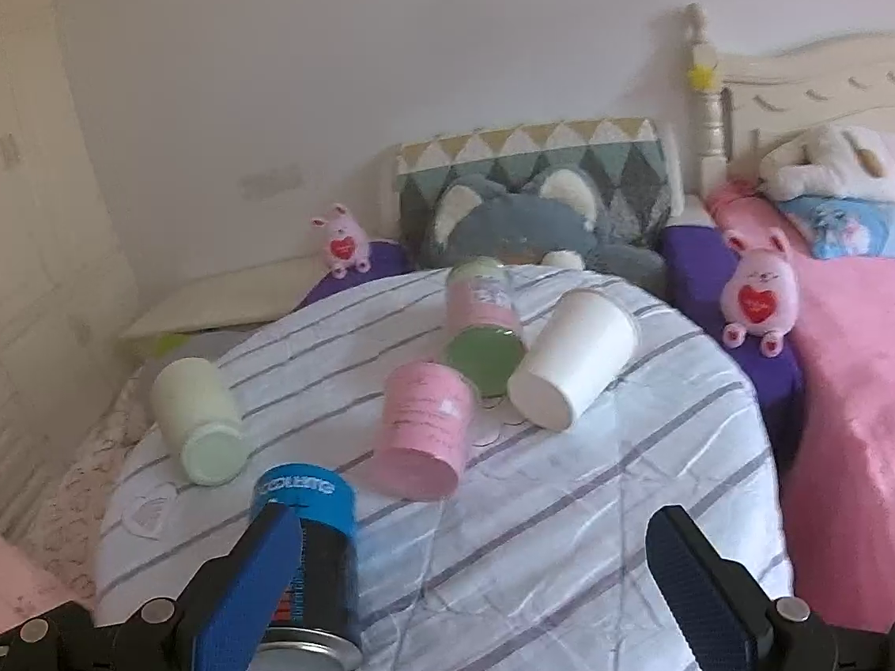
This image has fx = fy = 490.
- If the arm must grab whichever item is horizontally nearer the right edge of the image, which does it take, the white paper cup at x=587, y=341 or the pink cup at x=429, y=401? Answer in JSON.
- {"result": "the white paper cup"}
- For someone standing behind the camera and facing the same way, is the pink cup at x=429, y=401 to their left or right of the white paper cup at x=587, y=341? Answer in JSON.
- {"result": "left"}
